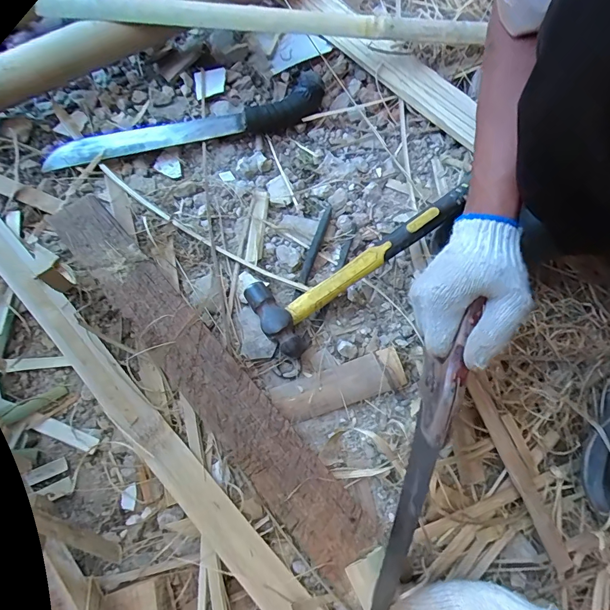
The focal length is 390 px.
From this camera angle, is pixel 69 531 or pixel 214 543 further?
pixel 214 543

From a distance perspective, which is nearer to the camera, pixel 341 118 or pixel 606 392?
pixel 606 392

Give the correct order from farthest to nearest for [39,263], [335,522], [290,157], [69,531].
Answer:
[290,157] > [39,263] > [335,522] > [69,531]

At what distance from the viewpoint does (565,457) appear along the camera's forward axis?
0.396m

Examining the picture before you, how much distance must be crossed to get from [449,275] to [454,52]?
404 mm

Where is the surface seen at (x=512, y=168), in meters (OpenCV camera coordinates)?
(0.182, -0.120, 0.341)

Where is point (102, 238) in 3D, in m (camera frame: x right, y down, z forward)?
(-0.231, -0.076, 0.444)

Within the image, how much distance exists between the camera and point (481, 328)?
311mm

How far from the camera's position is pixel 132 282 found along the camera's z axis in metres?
0.427

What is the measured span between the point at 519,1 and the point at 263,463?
452 mm

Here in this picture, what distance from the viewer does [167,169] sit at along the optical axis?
52.8 cm

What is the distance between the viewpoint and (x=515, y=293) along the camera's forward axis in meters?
0.308

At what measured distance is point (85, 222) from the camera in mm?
450

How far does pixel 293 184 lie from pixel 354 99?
15.8 cm

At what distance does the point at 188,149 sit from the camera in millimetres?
526

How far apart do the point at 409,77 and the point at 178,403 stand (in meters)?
0.524

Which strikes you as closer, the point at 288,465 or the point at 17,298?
the point at 288,465

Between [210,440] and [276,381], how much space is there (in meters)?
0.094

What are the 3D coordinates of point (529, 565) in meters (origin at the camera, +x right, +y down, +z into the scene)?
(0.213, 0.247, 0.369)

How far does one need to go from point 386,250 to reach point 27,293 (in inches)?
16.41

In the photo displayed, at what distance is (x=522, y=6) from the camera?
1.022 feet

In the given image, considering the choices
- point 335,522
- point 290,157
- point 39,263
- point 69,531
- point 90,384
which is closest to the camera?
point 69,531

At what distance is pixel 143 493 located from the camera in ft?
1.314
